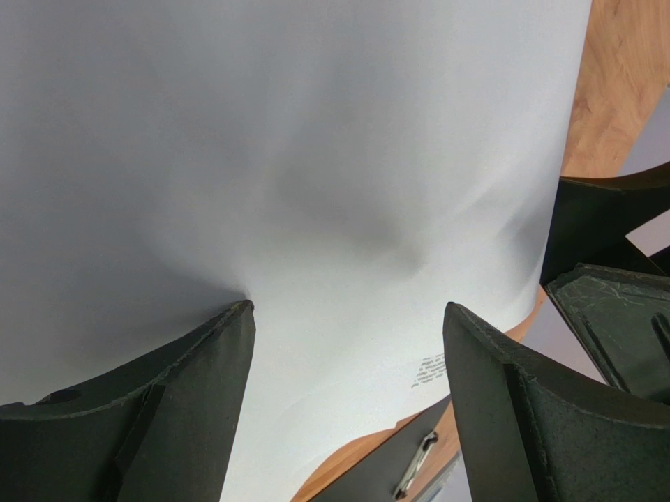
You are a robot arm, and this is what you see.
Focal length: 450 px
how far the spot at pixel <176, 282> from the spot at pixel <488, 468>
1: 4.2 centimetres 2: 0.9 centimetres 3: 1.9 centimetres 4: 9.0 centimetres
4
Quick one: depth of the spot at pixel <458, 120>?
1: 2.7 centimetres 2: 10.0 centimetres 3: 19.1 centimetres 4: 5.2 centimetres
3
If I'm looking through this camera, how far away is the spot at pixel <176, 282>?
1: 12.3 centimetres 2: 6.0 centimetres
1
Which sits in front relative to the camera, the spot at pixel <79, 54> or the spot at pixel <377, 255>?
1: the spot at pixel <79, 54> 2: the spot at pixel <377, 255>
1
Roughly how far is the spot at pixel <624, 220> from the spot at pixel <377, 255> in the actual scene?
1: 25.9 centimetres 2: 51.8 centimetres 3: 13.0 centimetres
3
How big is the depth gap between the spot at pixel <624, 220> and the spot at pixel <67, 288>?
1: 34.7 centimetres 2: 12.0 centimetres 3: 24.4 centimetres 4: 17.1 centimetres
2
